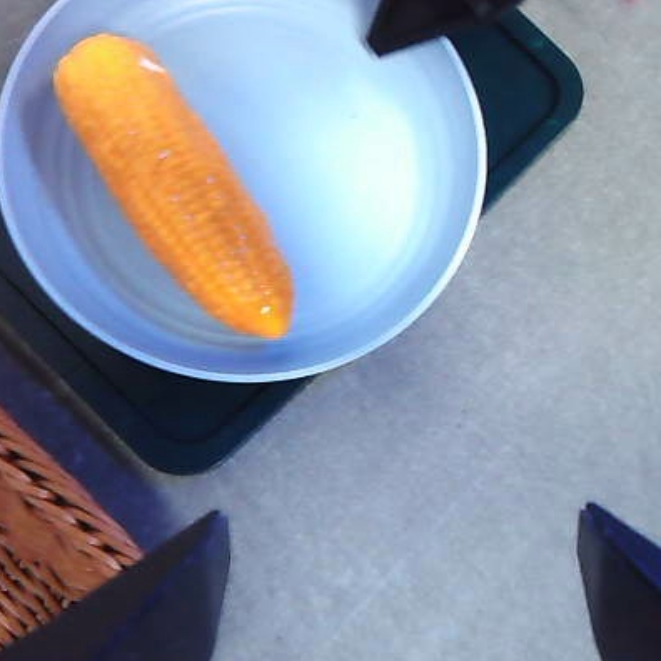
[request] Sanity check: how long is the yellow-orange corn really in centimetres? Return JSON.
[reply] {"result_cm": 14.0}
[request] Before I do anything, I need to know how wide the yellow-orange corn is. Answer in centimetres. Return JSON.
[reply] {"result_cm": 4.6}
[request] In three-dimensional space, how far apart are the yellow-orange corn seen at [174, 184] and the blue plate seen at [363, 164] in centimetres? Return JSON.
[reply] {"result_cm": 9.7}
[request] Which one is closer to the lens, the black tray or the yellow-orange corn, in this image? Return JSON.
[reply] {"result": "yellow-orange corn"}
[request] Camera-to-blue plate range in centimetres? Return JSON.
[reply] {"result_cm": 35.9}
